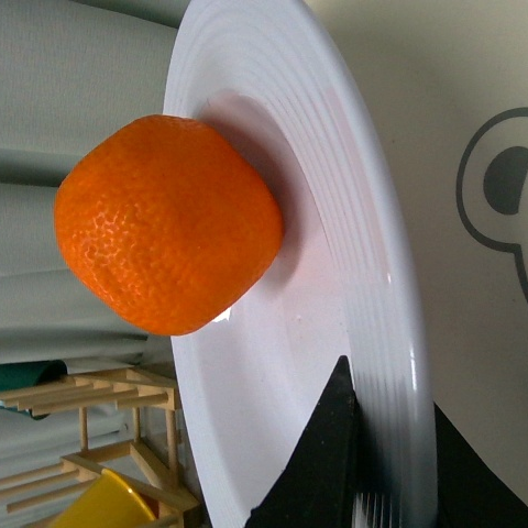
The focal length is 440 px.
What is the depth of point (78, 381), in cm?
49.6
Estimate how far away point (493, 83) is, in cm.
10.3
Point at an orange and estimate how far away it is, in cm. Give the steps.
Pixel: (167, 226)
Endpoints: (92, 149), (240, 297)
Size in pixels = sqrt((240 - 92)^2 + (297 - 149)^2) = 209 px
Physical size ≈ 6.3 cm
Depth = focal length * physical size / size in pixels = 440 * 6.3 / 209 = 13.3 cm
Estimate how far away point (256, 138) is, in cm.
14.9
